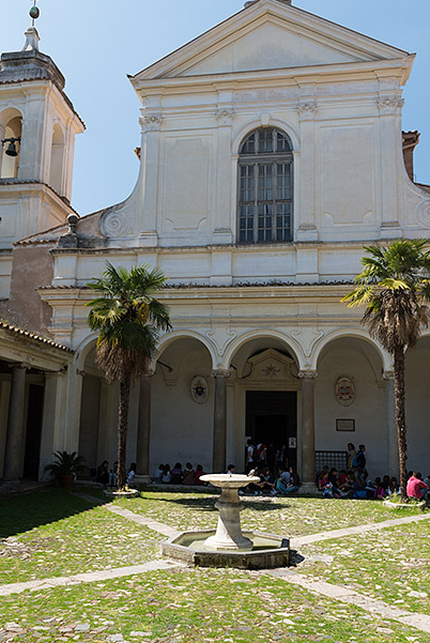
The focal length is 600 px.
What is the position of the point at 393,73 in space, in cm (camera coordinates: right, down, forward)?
(603, -838, 2070)

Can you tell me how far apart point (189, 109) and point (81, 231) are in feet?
19.4

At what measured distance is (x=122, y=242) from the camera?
70.5 feet

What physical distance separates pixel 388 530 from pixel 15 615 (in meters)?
7.88

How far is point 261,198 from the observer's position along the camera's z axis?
832 inches

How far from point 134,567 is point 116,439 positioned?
1540cm

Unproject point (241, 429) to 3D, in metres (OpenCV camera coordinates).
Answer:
(0.97, 4.00, 21.98)

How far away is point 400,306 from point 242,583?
997 centimetres

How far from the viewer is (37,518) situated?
11.7 metres

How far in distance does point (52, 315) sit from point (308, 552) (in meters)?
14.5

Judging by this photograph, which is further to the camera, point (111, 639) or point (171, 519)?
point (171, 519)

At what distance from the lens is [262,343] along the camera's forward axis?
2214 centimetres

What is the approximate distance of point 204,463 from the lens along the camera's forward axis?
2211 centimetres

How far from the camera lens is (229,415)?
2185 cm

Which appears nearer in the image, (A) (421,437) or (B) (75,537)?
(B) (75,537)

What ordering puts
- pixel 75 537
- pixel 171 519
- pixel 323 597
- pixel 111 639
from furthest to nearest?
pixel 171 519 > pixel 75 537 > pixel 323 597 > pixel 111 639

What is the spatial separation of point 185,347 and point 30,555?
47.9ft

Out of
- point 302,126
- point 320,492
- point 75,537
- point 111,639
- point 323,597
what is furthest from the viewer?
point 302,126

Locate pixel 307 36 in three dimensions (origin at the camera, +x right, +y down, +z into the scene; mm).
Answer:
(3289, -10098, 21805)

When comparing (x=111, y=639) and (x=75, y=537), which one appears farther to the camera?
(x=75, y=537)

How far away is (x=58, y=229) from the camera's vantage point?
22.2 meters

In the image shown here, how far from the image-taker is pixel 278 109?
2141 centimetres

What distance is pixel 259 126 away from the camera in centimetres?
2151
